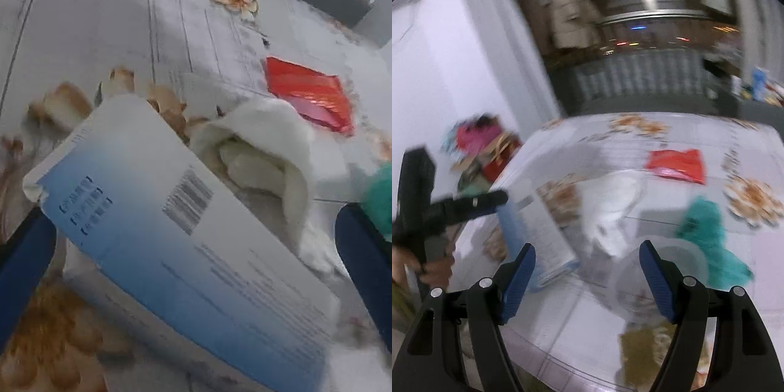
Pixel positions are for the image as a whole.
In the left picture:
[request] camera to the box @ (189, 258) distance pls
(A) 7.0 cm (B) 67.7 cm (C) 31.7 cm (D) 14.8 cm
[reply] D
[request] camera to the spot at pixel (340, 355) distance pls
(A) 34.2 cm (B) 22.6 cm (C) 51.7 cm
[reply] B
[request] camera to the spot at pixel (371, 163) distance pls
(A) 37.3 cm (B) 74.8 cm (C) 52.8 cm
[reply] A
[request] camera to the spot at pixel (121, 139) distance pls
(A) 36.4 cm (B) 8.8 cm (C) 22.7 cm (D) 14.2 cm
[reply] D
